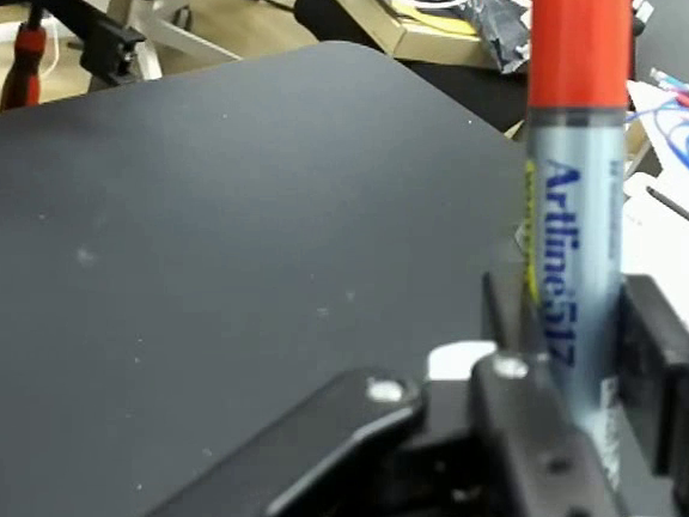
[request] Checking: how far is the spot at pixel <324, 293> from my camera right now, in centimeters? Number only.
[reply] 50.3
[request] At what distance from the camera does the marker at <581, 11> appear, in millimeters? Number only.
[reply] 145
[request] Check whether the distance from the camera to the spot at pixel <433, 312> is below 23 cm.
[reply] no
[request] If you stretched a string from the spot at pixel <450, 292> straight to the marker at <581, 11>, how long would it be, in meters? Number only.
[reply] 0.410
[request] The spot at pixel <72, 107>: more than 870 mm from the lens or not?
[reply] no
